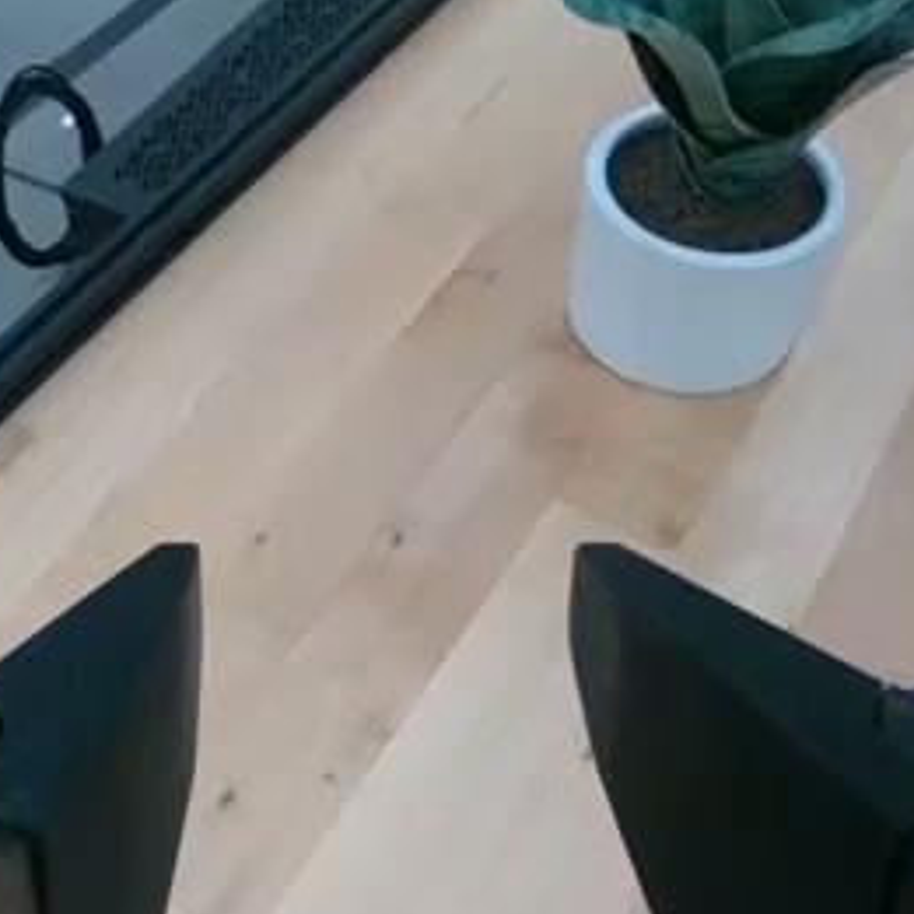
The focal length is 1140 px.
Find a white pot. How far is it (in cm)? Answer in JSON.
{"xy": [691, 320], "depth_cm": 41.9}
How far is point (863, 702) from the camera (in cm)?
7.3
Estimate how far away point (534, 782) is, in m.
0.364
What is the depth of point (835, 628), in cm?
38.7
